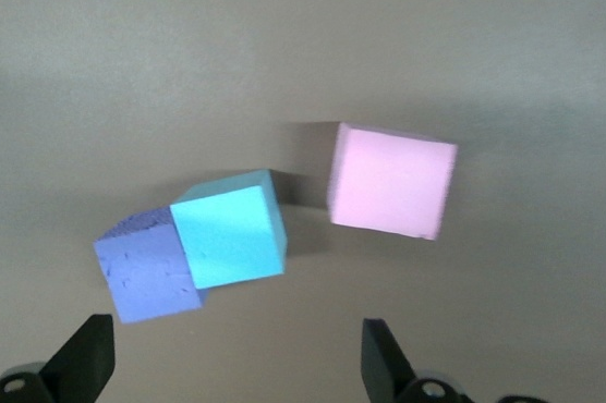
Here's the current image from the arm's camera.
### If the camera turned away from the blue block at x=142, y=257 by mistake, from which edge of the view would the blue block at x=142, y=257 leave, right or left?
Left

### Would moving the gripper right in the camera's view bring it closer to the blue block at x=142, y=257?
No

